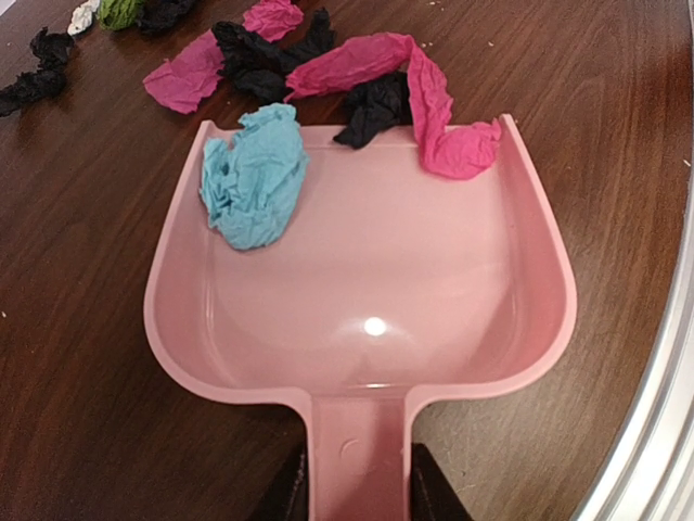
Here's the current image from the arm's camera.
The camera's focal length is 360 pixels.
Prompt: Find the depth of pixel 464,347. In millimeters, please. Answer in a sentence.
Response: The camera is 126 mm from pixel 464,347.

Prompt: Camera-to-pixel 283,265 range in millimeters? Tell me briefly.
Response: 138 mm or so.

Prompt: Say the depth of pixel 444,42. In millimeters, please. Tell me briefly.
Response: Somewhere near 179 mm.

